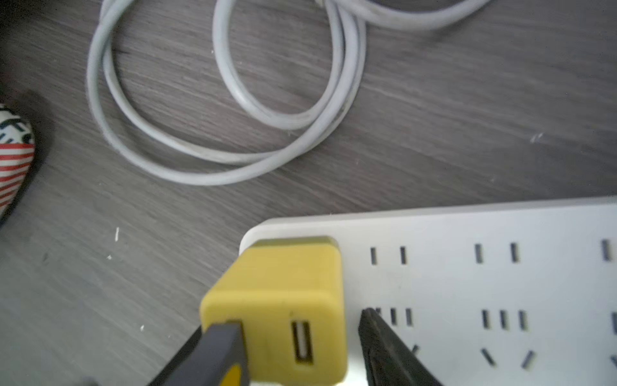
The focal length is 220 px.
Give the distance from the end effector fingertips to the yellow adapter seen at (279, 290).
The gap is 4.1 centimeters.

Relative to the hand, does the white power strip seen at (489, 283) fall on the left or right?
right

